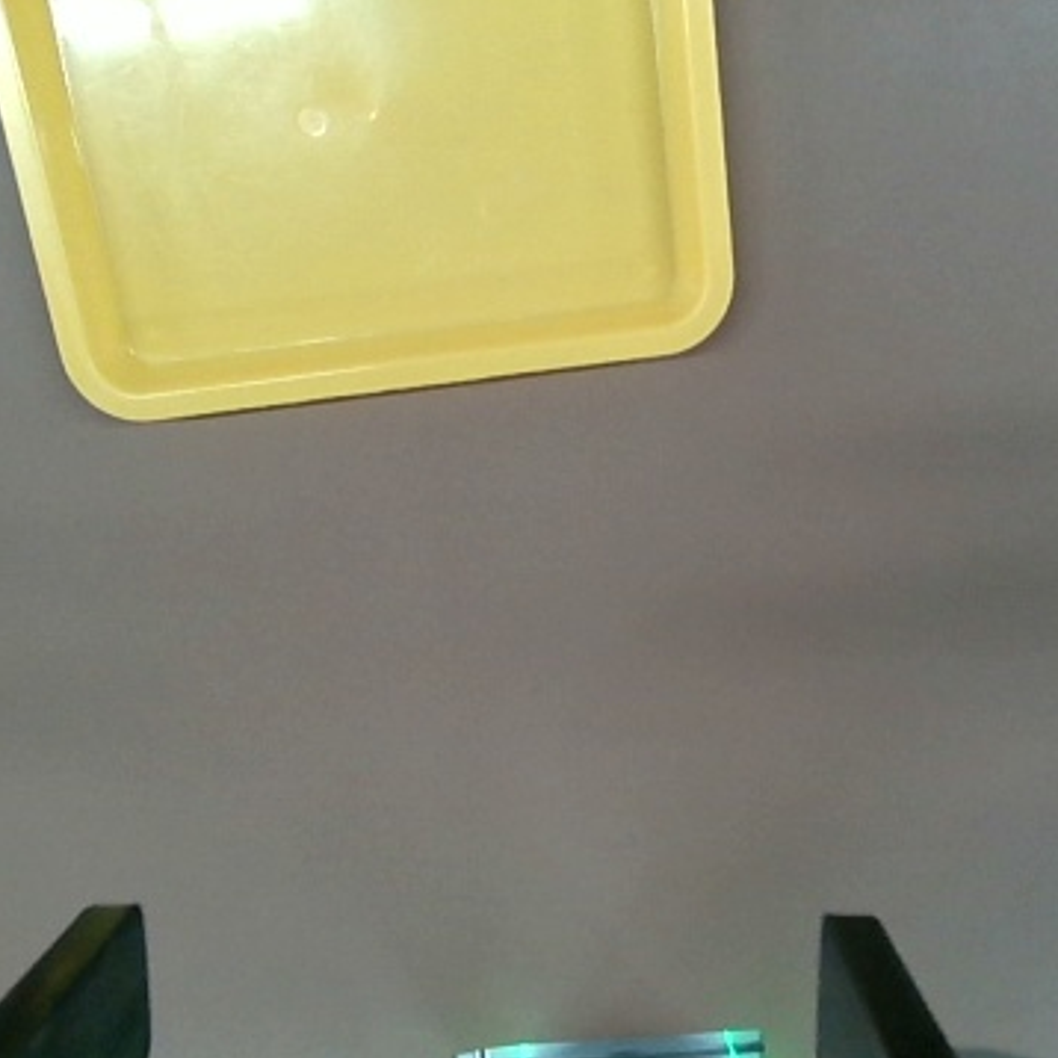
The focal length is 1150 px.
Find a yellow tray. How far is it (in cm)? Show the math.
Pixel: (356, 78)
Edges: (6, 133), (713, 48)
Size in pixels = √((713 - 6)² + (133 - 48)²) = 712 px
True size ≈ 33.5 cm
Depth = focal length · true size / size in pixels = 1150 · 33.5 / 712 = 54.1 cm
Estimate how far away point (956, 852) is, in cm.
68.9
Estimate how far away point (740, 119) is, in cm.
56.6
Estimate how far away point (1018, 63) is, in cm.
56.2
